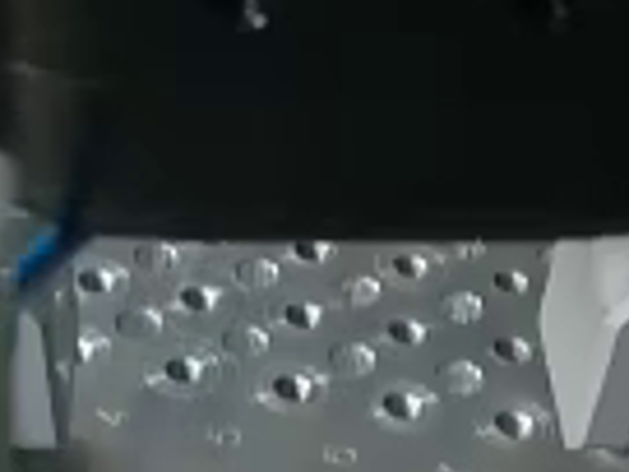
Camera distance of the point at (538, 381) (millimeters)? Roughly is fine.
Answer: 263
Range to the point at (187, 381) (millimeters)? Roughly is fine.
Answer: 253
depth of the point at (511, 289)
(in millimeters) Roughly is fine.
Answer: 286
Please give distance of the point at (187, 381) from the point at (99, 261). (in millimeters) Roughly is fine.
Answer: 35
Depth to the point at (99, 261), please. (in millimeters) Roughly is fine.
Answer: 272
